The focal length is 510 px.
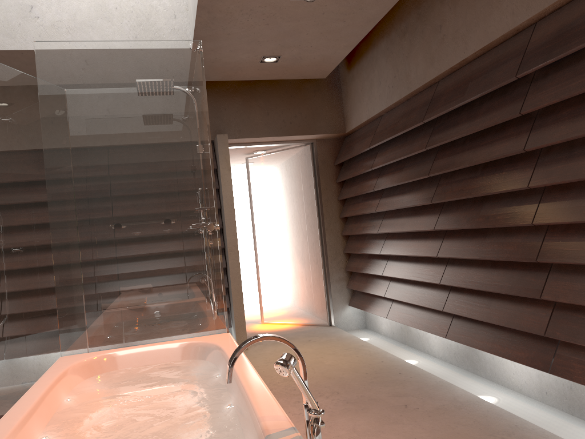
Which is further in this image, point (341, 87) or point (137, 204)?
point (341, 87)

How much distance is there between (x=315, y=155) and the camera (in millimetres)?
5420

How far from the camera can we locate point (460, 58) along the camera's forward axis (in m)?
3.19

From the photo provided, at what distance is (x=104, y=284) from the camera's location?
276 centimetres

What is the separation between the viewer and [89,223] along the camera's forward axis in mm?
2762

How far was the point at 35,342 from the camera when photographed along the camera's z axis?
3043 mm

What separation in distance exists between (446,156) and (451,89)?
0.44m

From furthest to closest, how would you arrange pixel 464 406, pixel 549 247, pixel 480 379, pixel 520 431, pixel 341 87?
pixel 341 87 > pixel 480 379 > pixel 464 406 > pixel 549 247 > pixel 520 431

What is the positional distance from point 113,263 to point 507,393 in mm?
2450

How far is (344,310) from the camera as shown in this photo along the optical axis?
5.41 m

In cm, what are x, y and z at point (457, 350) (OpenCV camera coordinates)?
(121, 96, 371)

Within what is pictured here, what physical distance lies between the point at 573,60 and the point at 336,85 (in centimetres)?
308

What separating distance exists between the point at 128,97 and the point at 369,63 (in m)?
2.42

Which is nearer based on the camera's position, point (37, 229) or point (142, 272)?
point (142, 272)

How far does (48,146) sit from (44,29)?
138 centimetres

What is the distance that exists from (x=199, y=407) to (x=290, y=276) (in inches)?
150

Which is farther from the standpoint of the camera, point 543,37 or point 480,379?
point 480,379

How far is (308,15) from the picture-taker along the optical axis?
11.4 feet

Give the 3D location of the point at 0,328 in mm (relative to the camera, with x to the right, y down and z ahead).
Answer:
(-1609, 604, 2795)

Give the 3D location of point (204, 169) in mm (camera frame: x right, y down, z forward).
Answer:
(-509, -288, 2922)

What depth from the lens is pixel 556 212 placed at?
2.45 meters

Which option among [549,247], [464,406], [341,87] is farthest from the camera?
[341,87]

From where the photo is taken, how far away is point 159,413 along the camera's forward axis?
187cm
